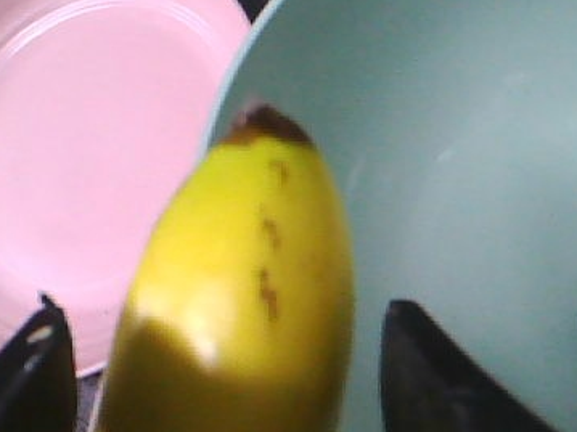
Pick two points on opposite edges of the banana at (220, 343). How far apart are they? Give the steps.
Actual size ≈ 3.4 cm
Edges: (120, 314), (342, 379)
Apparent size = √((342 − 120)² + (379 − 314)²) = 231 px
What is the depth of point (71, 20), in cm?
38.1
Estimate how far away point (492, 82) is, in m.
0.263
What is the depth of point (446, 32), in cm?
25.2
